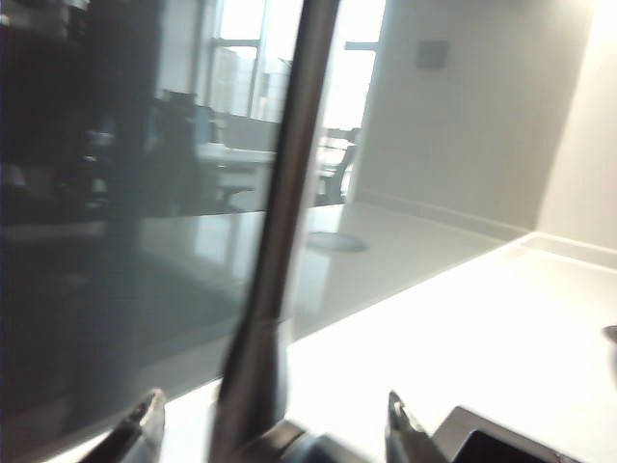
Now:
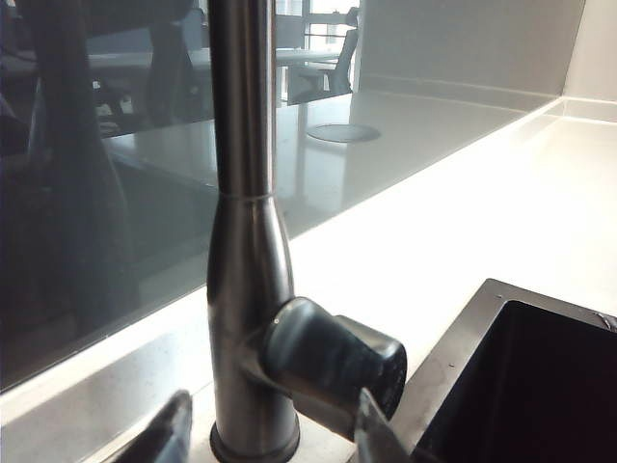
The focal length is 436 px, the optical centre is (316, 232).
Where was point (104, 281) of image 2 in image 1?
[119, 372]
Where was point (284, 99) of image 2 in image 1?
hidden
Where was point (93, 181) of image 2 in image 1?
[133, 285]
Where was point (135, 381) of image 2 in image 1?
out of view
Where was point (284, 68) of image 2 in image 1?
hidden
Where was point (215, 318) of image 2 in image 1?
[218, 422]
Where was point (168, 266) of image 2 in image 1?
[173, 362]
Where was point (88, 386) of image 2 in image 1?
out of view
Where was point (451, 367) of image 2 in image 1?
out of view
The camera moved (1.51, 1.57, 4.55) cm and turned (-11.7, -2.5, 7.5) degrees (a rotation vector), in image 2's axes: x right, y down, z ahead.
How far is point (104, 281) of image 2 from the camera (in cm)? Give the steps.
In image 1: (119, 372)
Lens distortion: small
With the camera's turn undone = (119, 372) rotated by (11.7, 2.5, -7.5) degrees = (163, 299)
Disparity in x = 163 - 104 = 59 px
Pixels from centre = 163 - 316 = -153 px
Depth = (focal length × move right - pixels from centre × move ahead) / disparity = (436 × 1.51 - (-153) × 4.55) / 59 = (658.36 - (-696.15)) / 59 = 1354.51 / 59 = 23.0 cm
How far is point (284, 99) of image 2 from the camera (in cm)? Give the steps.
In image 1: hidden, so can't triangulate
Depth ≈ 31.4 cm
